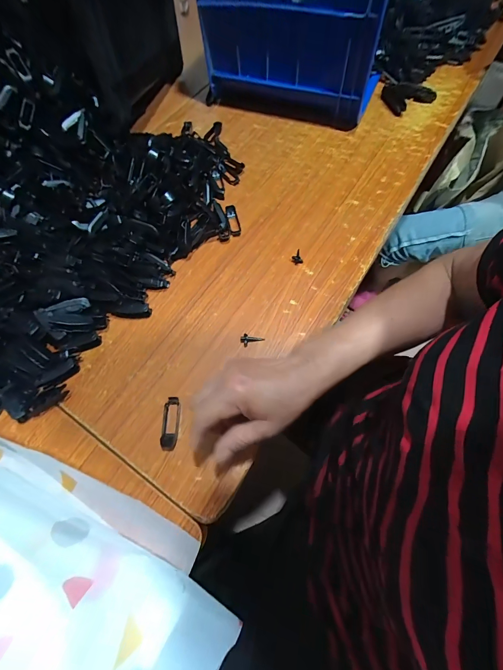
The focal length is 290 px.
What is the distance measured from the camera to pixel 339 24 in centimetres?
42.9

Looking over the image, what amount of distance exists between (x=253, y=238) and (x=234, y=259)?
0.05 meters

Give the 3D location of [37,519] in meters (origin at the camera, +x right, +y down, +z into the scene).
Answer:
(-0.206, 0.178, 0.283)

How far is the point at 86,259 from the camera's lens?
408mm

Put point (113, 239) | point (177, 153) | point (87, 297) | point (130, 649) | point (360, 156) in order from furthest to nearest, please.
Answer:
point (360, 156) → point (177, 153) → point (113, 239) → point (87, 297) → point (130, 649)

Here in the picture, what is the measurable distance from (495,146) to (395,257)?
0.900ft

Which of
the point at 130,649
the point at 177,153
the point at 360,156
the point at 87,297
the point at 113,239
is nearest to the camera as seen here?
the point at 130,649

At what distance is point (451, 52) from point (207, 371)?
0.80 metres

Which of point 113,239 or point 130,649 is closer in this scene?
point 130,649

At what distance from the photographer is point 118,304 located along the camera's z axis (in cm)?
38.9

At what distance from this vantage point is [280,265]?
42.8cm

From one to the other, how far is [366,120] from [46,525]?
0.76 meters

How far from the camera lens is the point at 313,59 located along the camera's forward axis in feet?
1.78

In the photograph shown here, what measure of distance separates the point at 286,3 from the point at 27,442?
2.301 ft

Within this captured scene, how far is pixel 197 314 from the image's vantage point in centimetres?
40.7

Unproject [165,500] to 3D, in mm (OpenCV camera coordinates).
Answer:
(-92, 177, 312)

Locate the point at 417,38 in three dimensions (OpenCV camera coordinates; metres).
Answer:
(0.321, -0.573, 0.565)

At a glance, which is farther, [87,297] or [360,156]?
[360,156]

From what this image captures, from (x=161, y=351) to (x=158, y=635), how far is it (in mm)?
276

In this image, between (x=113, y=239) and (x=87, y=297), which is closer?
(x=87, y=297)

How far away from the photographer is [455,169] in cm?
63.9

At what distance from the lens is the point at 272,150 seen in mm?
536

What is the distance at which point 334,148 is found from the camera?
0.53m
